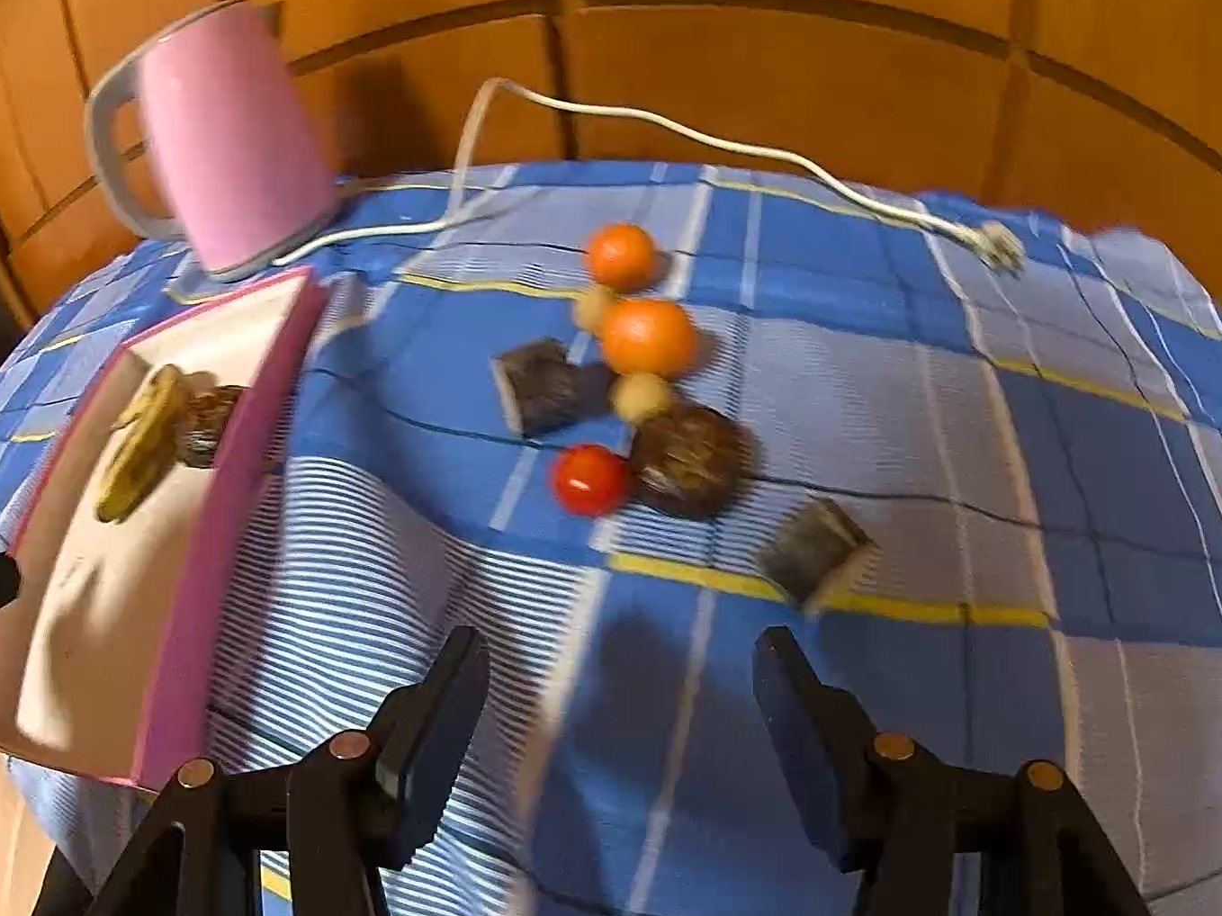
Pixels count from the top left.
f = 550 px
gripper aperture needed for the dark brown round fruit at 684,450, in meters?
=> 0.039 m
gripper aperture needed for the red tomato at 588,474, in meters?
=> 0.027 m
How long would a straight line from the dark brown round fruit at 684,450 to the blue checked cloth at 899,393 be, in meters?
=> 0.120 m
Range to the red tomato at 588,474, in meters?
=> 0.184 m
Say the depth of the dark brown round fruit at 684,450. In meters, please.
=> 0.188 m
